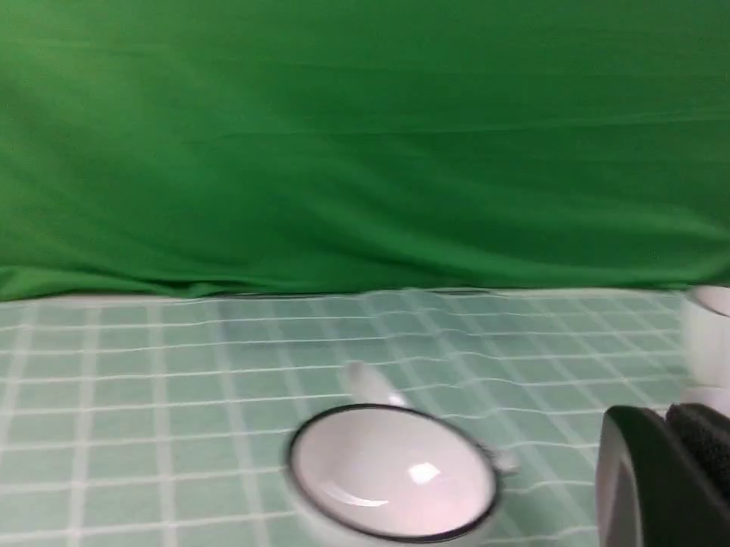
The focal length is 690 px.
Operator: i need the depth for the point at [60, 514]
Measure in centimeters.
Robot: The distance from the camera to the point at [60, 514] is 38.5 cm.
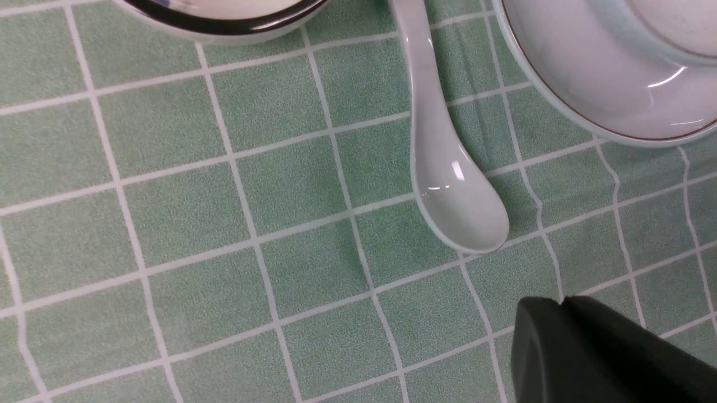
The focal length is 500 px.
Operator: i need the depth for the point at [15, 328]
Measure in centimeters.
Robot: The distance from the camera to the point at [15, 328] is 20.4 cm.
